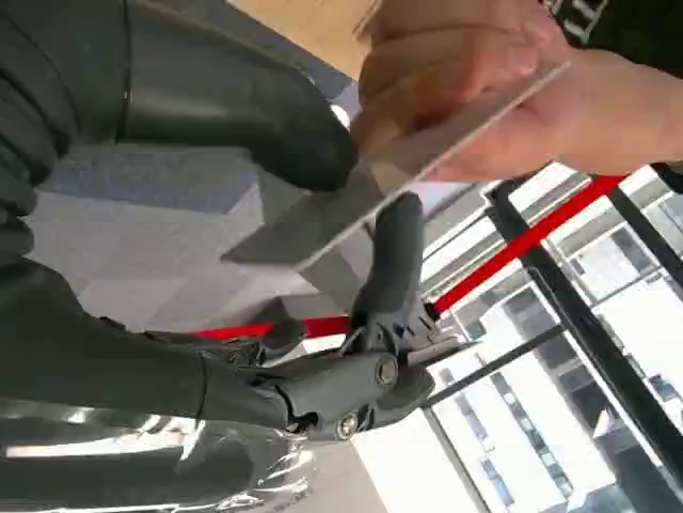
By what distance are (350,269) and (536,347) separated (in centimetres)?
258.0

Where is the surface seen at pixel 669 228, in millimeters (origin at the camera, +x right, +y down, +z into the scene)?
(2060, -177, 2832)

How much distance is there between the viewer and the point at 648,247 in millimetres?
2838

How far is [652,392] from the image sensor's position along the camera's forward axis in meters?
2.796

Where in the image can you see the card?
(378, 188)

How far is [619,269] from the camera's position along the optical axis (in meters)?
2.985

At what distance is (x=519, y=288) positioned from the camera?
335.2 centimetres

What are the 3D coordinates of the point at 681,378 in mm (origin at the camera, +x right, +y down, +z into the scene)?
(2078, 748, 2747)

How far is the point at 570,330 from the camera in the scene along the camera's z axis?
3058 millimetres

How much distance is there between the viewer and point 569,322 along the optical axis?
3.048 m

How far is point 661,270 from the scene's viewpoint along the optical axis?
2.858 m

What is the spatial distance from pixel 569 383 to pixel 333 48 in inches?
130.23

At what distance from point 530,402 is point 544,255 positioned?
1.060 meters

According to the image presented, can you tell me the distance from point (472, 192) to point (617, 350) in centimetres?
139.3

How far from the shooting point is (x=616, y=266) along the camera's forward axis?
299.7 centimetres
